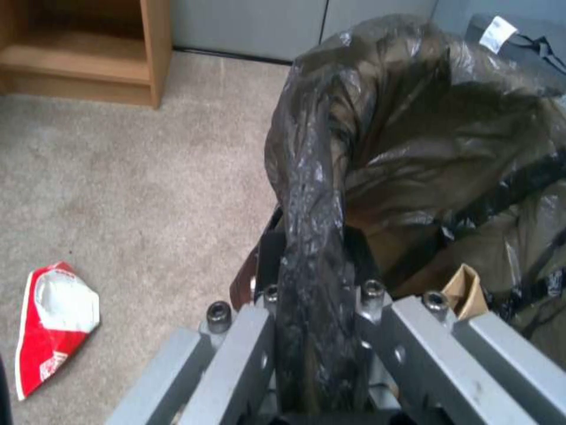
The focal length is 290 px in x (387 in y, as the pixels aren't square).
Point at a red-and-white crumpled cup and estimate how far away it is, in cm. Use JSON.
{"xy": [53, 324], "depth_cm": 46.8}
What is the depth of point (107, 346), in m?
0.506
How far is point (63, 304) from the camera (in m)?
0.490
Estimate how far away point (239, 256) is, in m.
0.652
